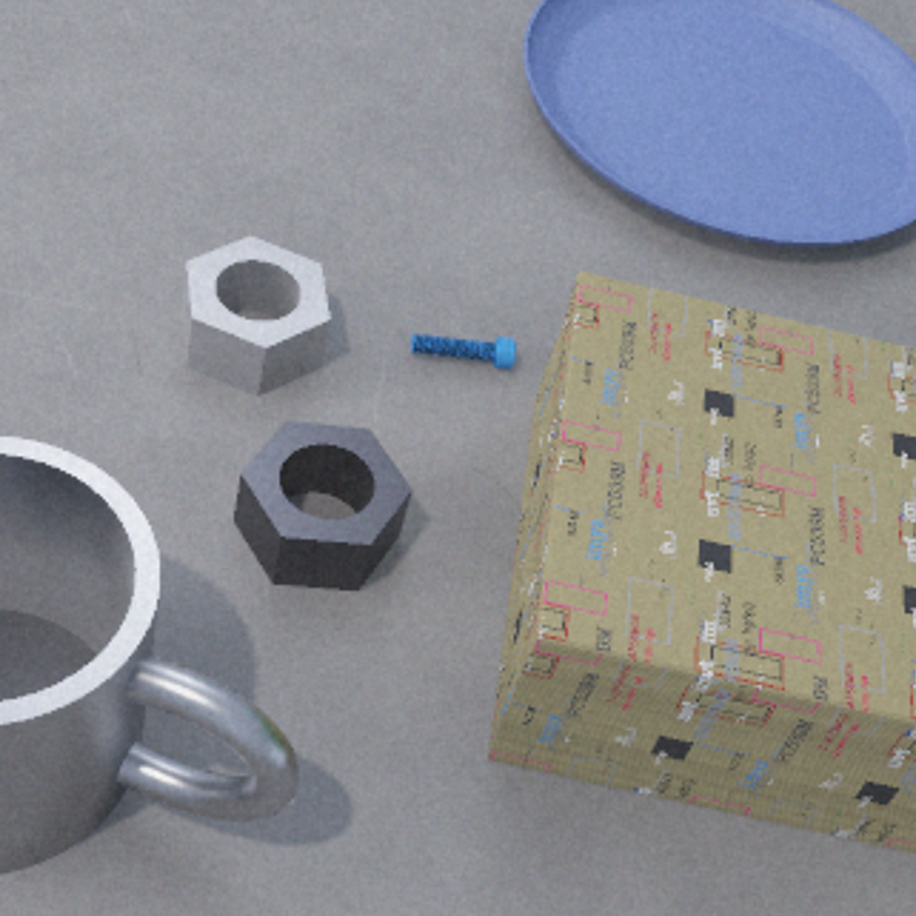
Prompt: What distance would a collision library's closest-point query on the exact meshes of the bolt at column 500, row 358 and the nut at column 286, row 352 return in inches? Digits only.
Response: 1

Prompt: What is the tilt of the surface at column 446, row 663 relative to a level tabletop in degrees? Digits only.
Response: 0

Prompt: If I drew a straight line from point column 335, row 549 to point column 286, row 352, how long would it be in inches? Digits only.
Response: 3

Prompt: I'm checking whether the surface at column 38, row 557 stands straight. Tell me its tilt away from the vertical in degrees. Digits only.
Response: 0

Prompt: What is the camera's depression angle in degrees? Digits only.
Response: 48

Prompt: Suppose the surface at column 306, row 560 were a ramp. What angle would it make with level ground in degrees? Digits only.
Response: 90

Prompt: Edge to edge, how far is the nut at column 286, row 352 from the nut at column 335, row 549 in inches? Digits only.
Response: 1

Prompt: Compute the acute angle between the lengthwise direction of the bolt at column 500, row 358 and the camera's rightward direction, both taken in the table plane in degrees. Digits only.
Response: 2

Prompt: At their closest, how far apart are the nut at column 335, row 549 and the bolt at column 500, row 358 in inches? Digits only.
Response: 2

